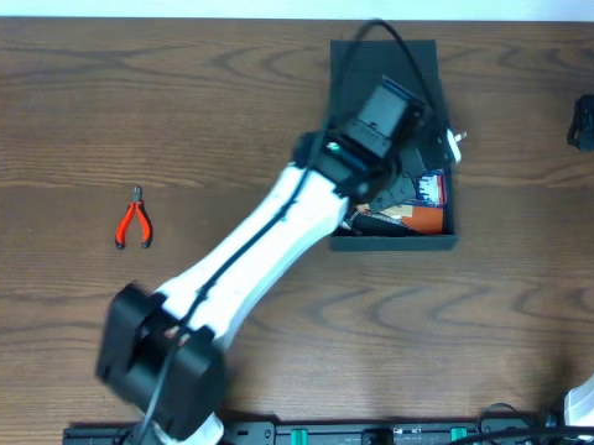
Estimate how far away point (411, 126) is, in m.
0.60
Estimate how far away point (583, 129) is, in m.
0.70
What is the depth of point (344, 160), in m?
0.53
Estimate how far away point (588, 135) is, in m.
0.70
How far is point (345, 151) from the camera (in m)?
0.54
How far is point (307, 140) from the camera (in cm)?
53.6
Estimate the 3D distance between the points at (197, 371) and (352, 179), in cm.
21.5
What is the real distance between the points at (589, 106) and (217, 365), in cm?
54.0
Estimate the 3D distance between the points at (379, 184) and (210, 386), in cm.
24.9
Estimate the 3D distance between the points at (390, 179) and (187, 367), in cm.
33.1
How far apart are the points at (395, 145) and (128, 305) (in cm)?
31.1
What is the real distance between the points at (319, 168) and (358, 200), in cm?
5.1
